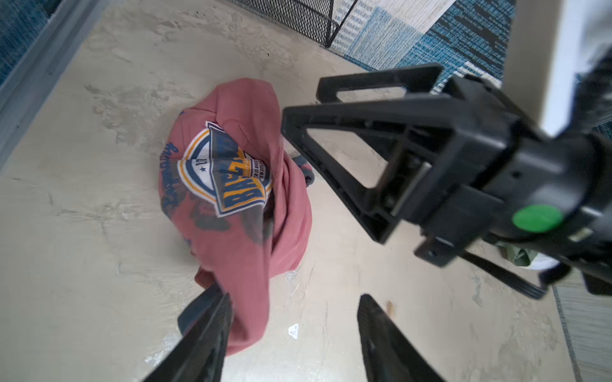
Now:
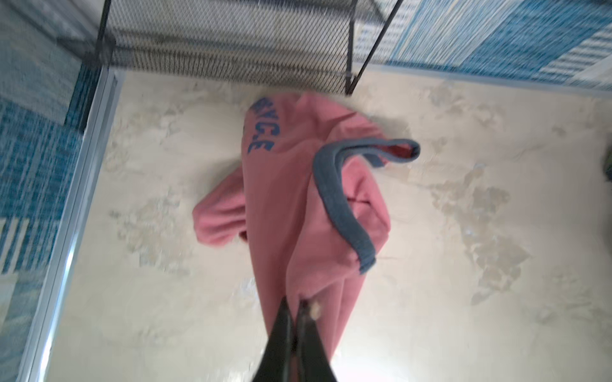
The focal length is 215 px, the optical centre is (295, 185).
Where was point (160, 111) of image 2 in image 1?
[158, 19]
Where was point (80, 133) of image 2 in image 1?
[47, 14]
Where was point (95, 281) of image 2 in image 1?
[55, 146]
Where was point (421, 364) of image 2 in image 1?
[363, 258]
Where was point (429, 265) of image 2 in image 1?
hidden
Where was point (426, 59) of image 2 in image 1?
[369, 62]
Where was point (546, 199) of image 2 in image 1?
hidden
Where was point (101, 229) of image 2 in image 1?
[72, 98]
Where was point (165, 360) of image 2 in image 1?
[135, 236]
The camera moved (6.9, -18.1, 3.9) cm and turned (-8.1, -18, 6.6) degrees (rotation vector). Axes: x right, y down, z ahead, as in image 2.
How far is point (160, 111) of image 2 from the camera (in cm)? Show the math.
Same point in image 1: (158, 19)
Lens distortion: small, but non-square pixels can throw off triangulation
Depth by eye: about 34.0 cm
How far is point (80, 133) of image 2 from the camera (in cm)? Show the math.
Same point in image 1: (47, 14)
Lens distortion: small, but non-square pixels can throw off triangulation
Depth by eye: about 37.3 cm
